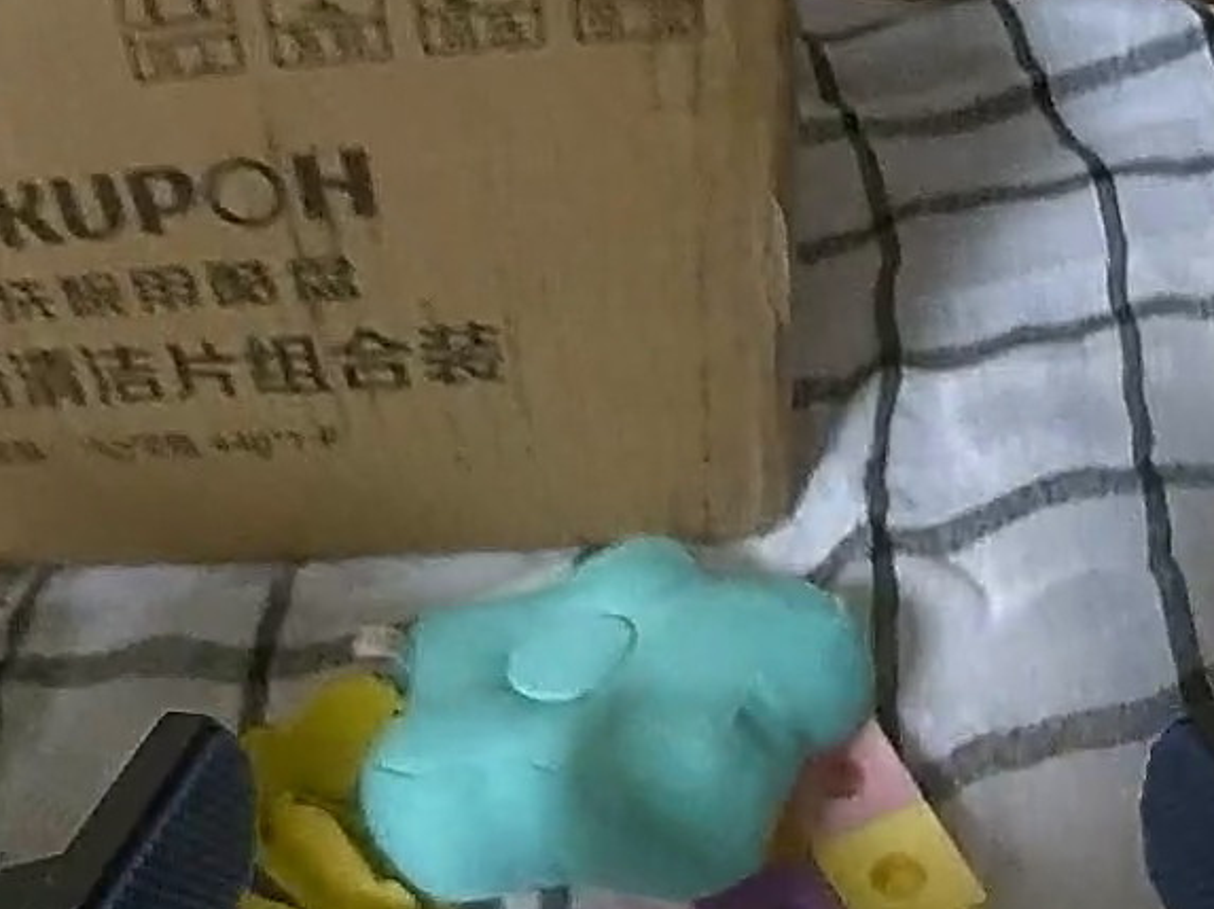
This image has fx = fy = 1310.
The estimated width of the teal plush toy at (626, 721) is 2.8 in.
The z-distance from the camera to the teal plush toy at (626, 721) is 6.8 in.
